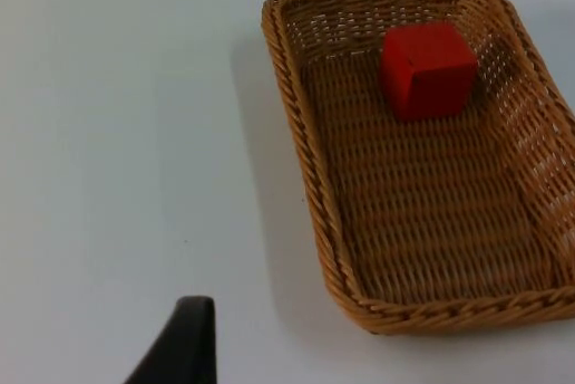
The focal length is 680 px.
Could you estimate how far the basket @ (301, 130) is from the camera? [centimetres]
about 44.6 centimetres
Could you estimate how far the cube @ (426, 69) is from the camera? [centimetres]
about 47.3 centimetres
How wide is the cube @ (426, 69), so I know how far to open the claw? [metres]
about 0.069 metres
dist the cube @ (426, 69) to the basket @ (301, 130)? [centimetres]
about 10.2 centimetres
